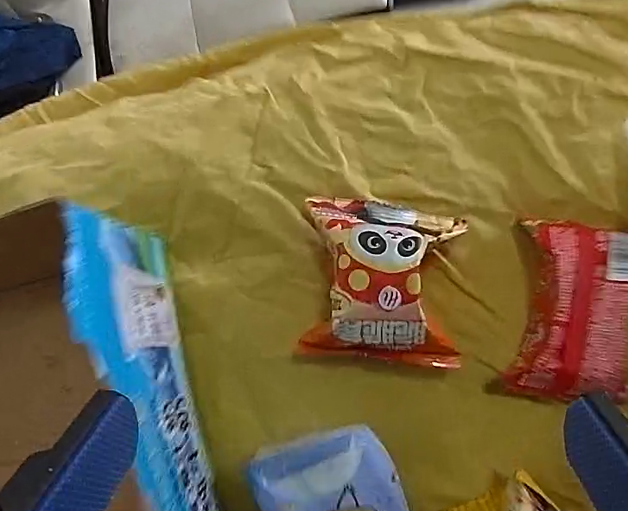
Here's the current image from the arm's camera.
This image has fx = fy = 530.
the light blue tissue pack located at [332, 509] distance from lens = 25.2 cm
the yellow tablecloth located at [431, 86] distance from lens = 29.8 cm
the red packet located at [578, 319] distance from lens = 24.5 cm
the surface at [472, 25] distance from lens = 30.8 cm
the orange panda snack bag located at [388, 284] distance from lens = 24.8 cm
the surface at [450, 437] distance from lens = 27.5 cm
